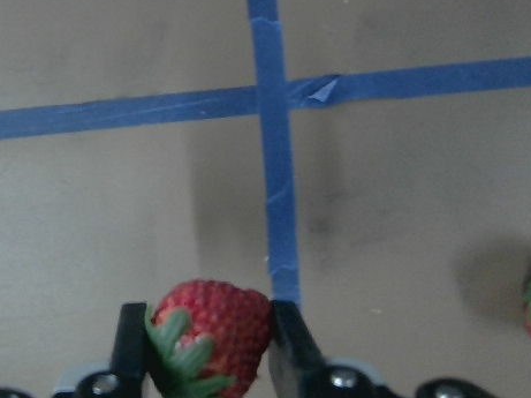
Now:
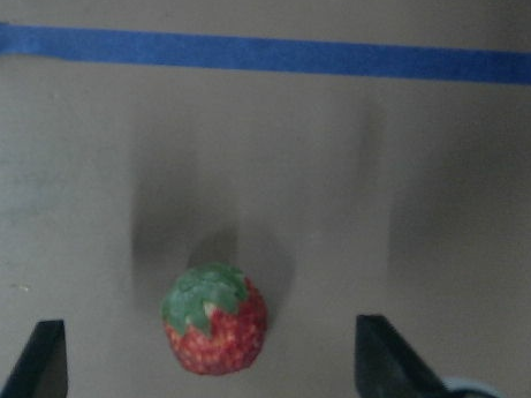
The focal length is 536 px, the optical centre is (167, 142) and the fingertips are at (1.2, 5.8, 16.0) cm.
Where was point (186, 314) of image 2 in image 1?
out of view
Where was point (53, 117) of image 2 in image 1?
[391, 151]
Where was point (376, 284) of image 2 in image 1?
out of view
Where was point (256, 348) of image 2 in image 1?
out of view
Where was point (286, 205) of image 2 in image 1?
out of view
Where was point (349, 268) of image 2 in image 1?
out of view
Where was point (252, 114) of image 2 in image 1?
out of view
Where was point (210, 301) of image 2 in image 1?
out of view
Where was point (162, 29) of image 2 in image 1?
[486, 58]
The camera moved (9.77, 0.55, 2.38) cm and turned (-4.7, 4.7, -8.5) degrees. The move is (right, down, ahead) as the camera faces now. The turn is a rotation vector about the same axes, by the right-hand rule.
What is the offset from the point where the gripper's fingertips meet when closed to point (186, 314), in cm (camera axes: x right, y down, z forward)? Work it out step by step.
In image 1: out of view, so can't triangulate
Estimated depth ≈ 15.3 cm
Right of the camera = (x − centre x) × depth / focal length = (186 − 167) × 15.3 / 536 = 0.5 cm
Down from the camera = (y − centre y) × depth / focal length = (314 − 142) × 15.3 / 536 = 4.9 cm
From the fingertips = (right, down, depth) − fingertips = (0.5, 4.9, 15.3) − (1.2, 5.8, 16.0) = (-0.7, -0.9, -0.7) cm
Between the fingers? yes
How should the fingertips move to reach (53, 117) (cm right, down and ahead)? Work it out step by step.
In image 1: (391, 151)
Lens distortion: small
With the camera's turn undone = (391, 151) rotated by (4.7, -4.7, 8.5) degrees = (341, 136)
Disparity in x = 341 − 53 = 288 px
Pixels from centre = 341 − 167 = 174 px
Depth = (focal length × move right − pixels from centre × move ahead) / disparity = (536 × 9.77 − 174 × 2.38) / 288 = (5236.72 − 414.12) / 288 = 4822.6 / 288 = 16.7 cm
Right of the camera = (x − centre x) × depth / focal length = (53 − 167) × 16.7 / 536 = -3.6 cm
Down from the camera = (y − centre y) × depth / focal length = (117 − 142) × 16.7 / 536 = -0.8 cm
From the fingertips = (right, down, depth) − fingertips = (-3.6, -0.8, 16.7) − (1.2, 5.8, 16.0) = (-4.8, -6.6, 0.7) cm
Between the fingers? no
